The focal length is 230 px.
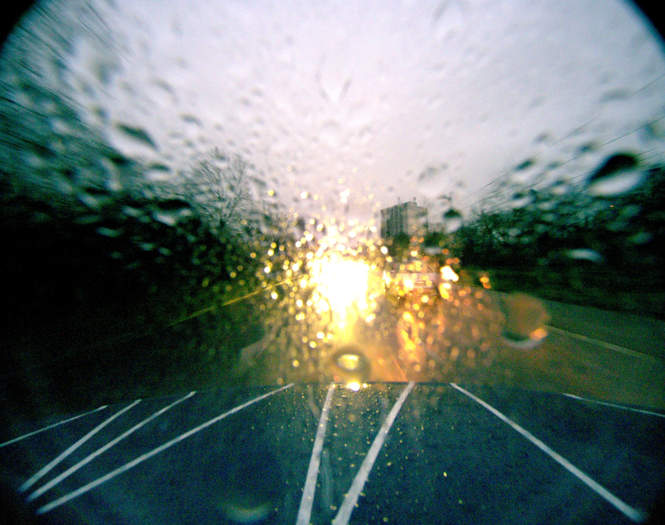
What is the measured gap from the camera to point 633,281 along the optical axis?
14.4 m

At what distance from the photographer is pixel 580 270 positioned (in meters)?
29.4

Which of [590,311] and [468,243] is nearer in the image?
[590,311]

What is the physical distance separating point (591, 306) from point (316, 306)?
28.5ft

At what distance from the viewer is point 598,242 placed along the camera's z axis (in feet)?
113

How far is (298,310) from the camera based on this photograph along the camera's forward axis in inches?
335

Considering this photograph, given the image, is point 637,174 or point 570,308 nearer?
point 570,308

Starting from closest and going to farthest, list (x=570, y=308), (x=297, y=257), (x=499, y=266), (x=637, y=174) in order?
(x=570, y=308)
(x=637, y=174)
(x=499, y=266)
(x=297, y=257)

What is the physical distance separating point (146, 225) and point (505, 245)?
63984mm

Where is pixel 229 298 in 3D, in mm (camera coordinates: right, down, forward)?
(-4779, 1551, 10736)

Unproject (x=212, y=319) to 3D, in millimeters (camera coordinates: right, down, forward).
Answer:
(-3903, 1742, 7499)

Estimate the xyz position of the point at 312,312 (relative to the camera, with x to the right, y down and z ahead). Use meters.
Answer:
(-0.74, 1.61, 8.02)

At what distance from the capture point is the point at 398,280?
977 centimetres

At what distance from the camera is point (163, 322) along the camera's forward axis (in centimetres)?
664

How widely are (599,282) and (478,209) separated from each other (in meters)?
20.4

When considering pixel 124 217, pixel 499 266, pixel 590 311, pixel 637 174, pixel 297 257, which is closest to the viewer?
pixel 590 311

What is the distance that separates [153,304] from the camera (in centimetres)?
885

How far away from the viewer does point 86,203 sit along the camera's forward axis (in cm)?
1037

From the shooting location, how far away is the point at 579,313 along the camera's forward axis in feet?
22.6

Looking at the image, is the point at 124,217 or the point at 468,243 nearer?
the point at 124,217

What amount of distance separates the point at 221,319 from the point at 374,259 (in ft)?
153

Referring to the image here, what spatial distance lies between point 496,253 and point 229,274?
55.6 metres

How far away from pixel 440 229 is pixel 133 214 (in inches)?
1656
